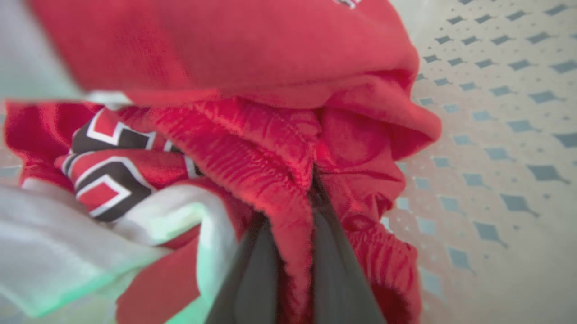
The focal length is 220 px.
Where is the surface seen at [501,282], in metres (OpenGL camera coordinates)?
(0.073, -0.044, -0.072)

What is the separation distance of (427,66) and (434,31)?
0.03m

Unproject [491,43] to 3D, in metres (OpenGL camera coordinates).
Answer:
(0.110, 0.060, -0.115)

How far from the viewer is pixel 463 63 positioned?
0.414 feet

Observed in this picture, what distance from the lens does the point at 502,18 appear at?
114 mm

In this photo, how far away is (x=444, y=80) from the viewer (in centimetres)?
13.2

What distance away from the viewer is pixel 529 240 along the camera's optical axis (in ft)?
0.23

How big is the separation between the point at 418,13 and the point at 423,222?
0.14 m

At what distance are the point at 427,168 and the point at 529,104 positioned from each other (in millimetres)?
48

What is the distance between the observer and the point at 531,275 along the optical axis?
0.07 metres

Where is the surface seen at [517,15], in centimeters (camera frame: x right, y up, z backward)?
(11.8, 7.3, -10.7)

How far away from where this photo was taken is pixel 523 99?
0.301 ft

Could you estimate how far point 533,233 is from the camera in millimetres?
70

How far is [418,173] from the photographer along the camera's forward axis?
0.12 meters

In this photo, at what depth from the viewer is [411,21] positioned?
15.2 cm
